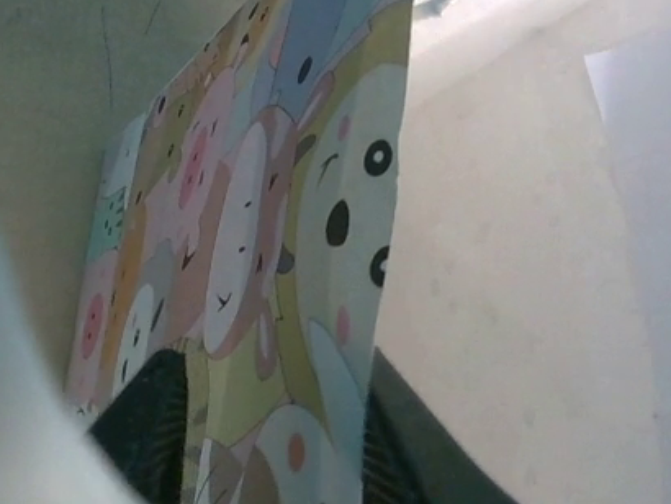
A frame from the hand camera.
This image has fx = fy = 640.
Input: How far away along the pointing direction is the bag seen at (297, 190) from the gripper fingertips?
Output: 1.3 in.
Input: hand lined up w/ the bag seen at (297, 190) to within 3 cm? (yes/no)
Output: Yes.
